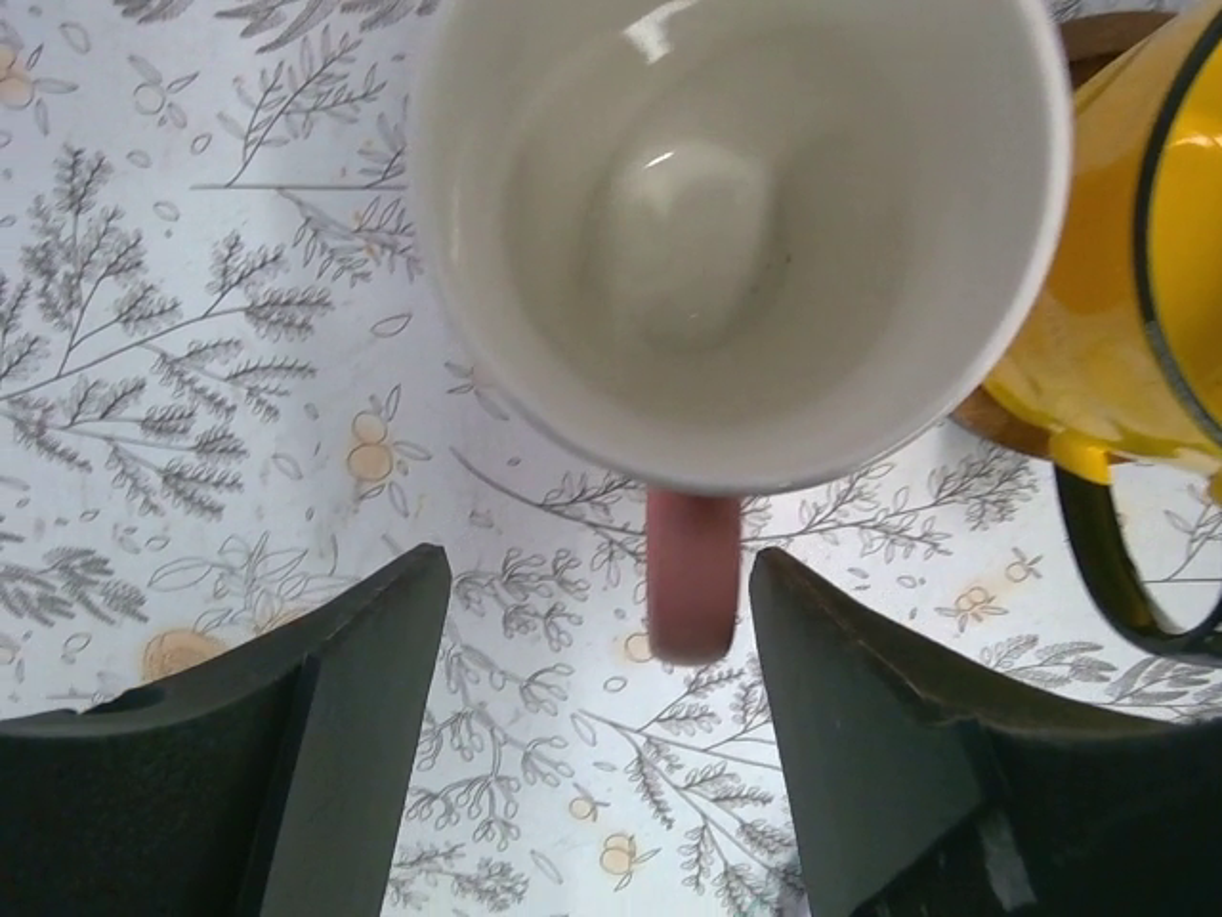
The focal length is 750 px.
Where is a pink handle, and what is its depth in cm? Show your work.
Location: (692, 570)
Endpoints: (646, 576), (739, 576)
Apparent span = 739 - 646 = 93 px
Actual span ≈ 1.5 cm
Depth = focal length * actual span / apparent span = 750 * 1.5 / 93 = 12.1 cm
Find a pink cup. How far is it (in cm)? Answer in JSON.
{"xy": [737, 211], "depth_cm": 17.4}
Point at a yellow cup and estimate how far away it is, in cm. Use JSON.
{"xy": [1127, 268], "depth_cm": 10.7}
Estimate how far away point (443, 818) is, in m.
0.225
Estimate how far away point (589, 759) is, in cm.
22.0
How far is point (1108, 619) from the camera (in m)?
0.148
